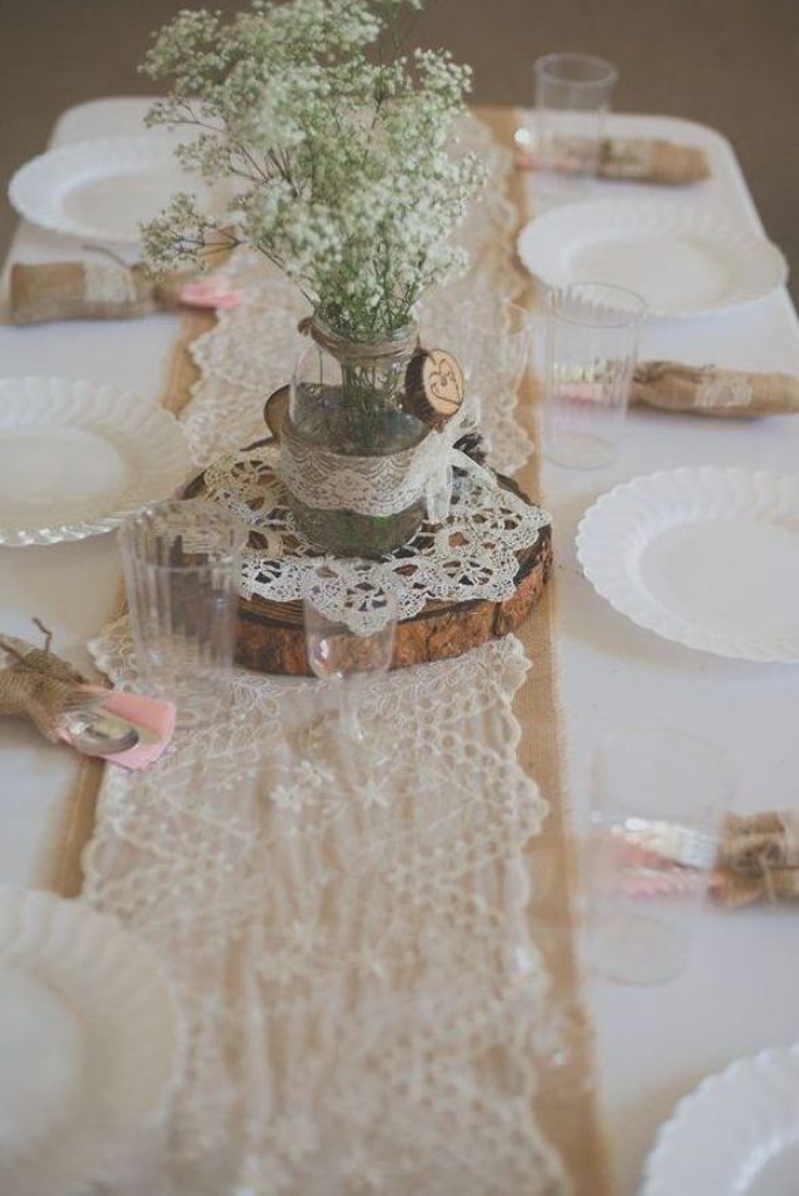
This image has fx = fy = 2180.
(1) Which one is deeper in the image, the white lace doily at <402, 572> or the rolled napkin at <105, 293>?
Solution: The rolled napkin.
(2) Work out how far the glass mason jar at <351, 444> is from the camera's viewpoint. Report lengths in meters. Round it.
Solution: 1.6 m.
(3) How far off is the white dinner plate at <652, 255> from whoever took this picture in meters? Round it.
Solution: 2.1 m.
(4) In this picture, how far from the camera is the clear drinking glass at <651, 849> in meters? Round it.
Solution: 1.4 m.
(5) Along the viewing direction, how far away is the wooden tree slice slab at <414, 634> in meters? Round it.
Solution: 1.5 m.
